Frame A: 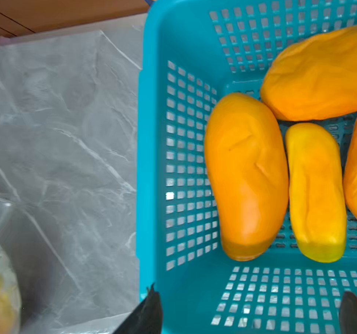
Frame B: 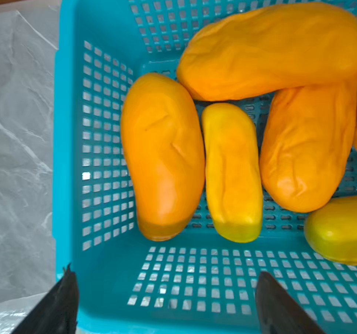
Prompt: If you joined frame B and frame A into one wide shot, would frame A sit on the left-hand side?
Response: yes

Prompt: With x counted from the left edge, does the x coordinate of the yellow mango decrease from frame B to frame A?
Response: no

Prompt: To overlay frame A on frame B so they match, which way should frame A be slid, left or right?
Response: left

